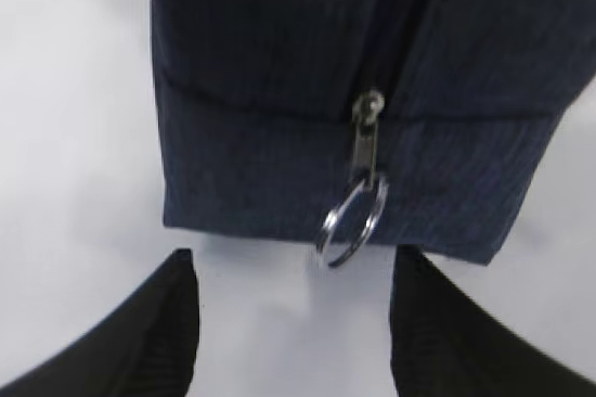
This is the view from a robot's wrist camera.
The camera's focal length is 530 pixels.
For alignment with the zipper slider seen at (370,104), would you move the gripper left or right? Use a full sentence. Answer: To line up with the zipper slider seen at (370,104), the gripper must shift right.
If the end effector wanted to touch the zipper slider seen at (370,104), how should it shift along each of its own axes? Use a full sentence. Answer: In the end effector's own frame, reaching the zipper slider seen at (370,104) takes a move of 0.7 in to the right, 1.5 in up and 0.6 in forward.
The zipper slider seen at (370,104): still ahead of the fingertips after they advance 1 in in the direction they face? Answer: No.
